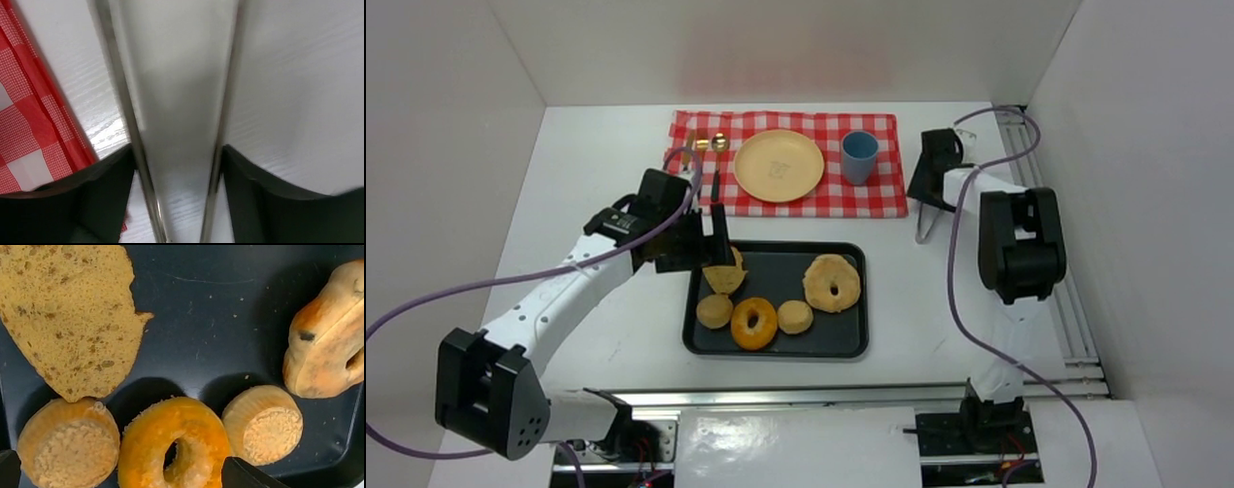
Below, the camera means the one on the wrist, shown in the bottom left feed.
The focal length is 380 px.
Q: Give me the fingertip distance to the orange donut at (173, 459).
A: 155 mm away.
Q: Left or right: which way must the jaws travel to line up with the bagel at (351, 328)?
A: Right, that's it.
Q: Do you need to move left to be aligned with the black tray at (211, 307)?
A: No
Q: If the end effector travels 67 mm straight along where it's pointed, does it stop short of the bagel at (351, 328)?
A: Yes
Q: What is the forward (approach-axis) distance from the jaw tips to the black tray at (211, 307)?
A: Roughly 153 mm.
